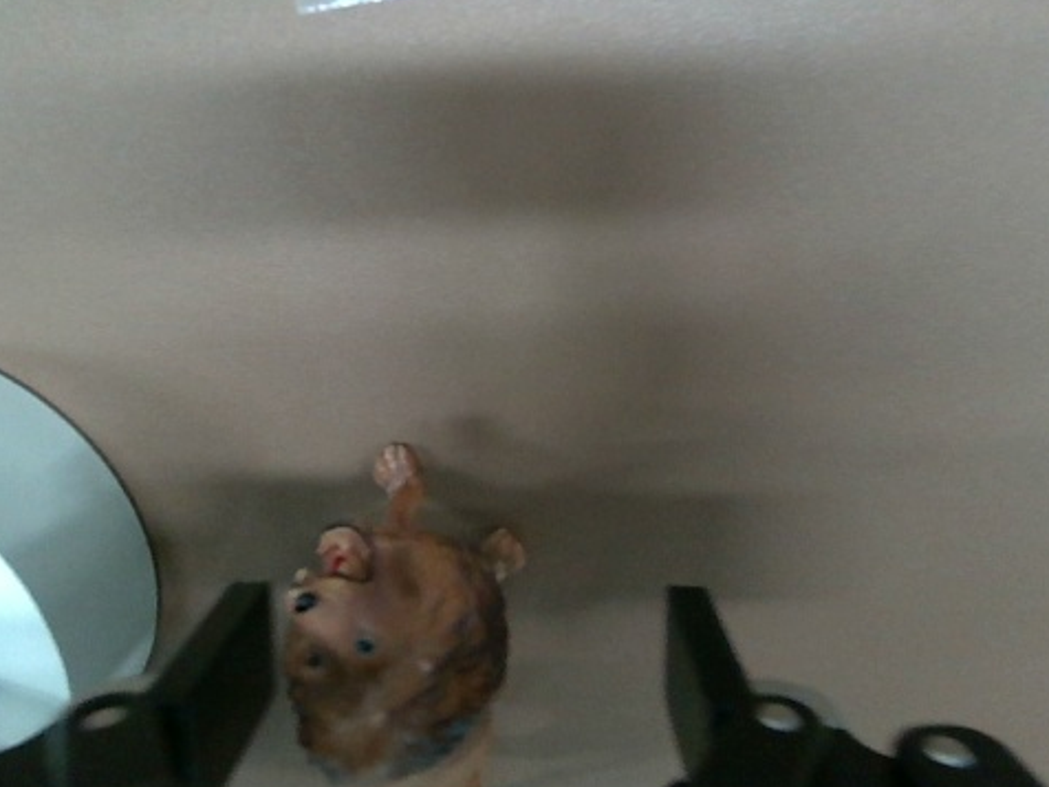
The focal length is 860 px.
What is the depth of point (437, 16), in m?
0.158
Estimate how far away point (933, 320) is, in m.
0.171
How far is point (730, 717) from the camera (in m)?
0.111
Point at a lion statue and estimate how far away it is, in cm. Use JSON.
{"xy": [391, 642], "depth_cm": 12.6}
